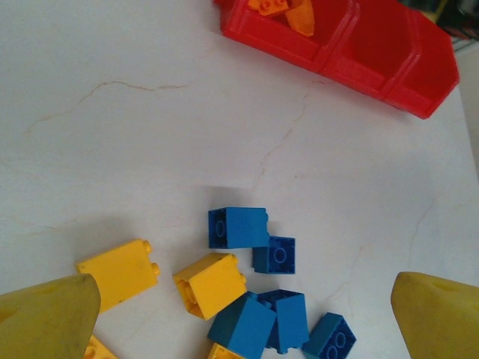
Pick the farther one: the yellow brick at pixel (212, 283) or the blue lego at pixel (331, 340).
The blue lego.
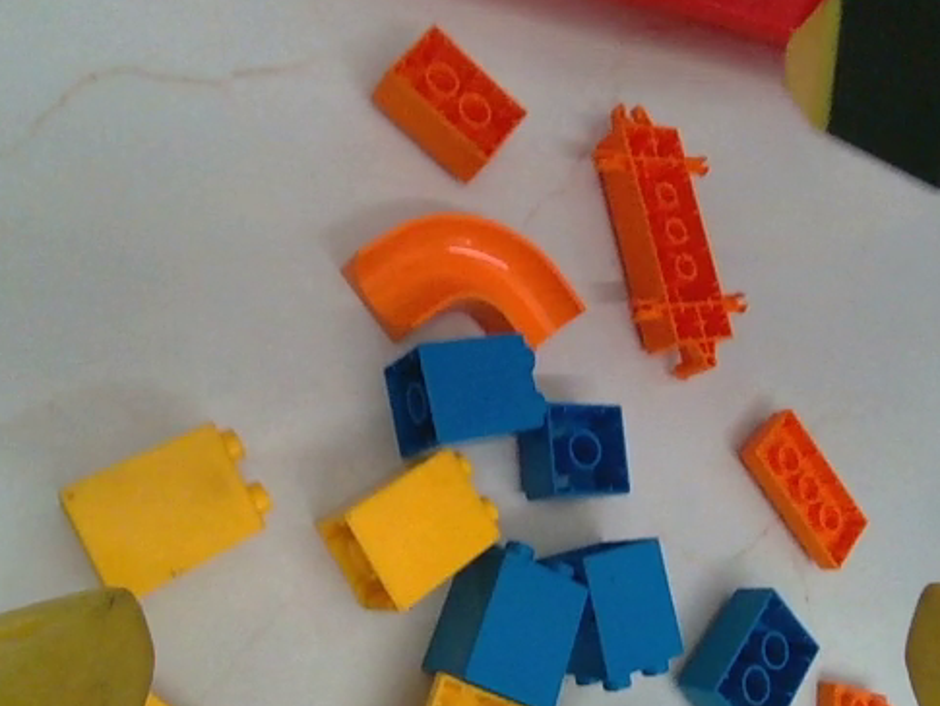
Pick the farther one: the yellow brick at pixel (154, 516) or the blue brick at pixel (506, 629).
The blue brick.
